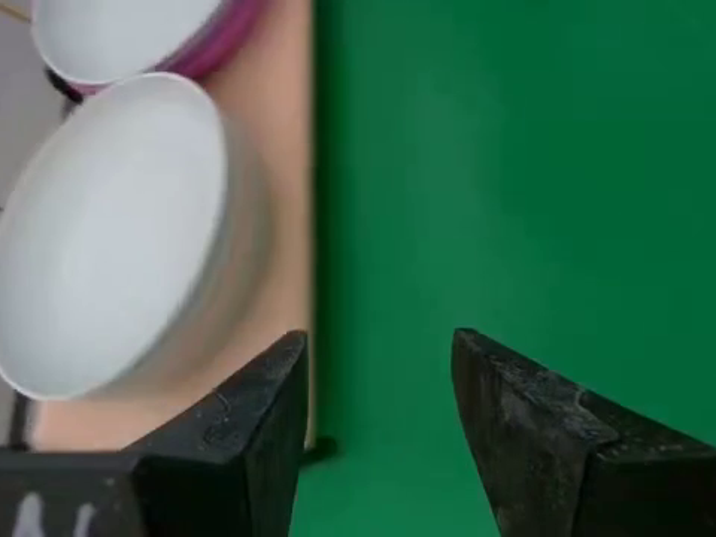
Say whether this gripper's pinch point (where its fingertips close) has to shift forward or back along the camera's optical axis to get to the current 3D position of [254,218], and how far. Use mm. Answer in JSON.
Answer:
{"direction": "forward", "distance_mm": 139}

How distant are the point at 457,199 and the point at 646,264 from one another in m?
0.107

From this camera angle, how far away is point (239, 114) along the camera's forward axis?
30.9 cm

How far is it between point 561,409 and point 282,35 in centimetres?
31.0

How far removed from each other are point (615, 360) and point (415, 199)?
0.143 meters

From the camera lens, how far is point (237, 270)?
0.244 meters

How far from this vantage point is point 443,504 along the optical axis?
0.256m

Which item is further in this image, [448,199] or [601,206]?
[448,199]

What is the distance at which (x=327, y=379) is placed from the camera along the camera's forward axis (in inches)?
11.59

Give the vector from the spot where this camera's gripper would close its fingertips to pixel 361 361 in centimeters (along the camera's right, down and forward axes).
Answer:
(-0.4, 3.6, 18.1)

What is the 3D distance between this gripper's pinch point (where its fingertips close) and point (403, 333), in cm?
17.9

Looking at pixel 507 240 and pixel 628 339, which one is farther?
pixel 507 240

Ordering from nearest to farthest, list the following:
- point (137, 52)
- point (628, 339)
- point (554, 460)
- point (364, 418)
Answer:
point (554, 460) < point (628, 339) < point (364, 418) < point (137, 52)

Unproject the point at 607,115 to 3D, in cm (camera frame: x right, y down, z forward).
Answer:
(14.3, -8.7, 28.1)

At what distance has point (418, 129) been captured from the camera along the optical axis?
31.8 cm

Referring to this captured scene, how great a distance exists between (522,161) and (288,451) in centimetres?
25.2

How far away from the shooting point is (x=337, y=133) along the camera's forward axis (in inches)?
13.27

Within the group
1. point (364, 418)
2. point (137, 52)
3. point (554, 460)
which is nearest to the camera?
point (554, 460)

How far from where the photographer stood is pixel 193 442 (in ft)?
0.196

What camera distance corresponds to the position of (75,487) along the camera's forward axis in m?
0.034

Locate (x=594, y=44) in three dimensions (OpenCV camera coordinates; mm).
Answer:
(141, -135, 295)

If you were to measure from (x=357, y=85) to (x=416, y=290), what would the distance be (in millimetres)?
155

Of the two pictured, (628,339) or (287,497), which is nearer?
(287,497)

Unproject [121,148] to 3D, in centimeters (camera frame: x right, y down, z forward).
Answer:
(-15.7, -7.9, 31.2)

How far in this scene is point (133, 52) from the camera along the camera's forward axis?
13.30 inches

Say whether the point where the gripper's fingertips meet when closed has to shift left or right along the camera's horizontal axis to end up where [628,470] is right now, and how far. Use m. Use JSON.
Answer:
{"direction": "right", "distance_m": 0.023}

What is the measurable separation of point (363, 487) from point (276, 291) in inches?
4.75
